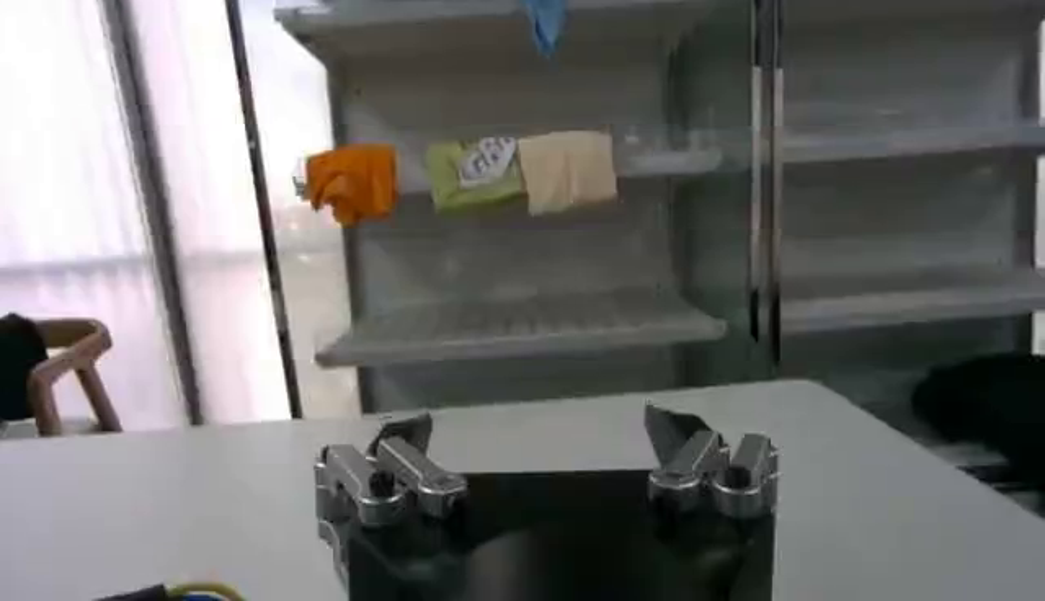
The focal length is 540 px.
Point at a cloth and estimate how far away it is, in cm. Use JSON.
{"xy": [564, 157], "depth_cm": 112.0}
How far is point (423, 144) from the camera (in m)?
1.50
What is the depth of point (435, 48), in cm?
132.2
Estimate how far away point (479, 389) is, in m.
1.56
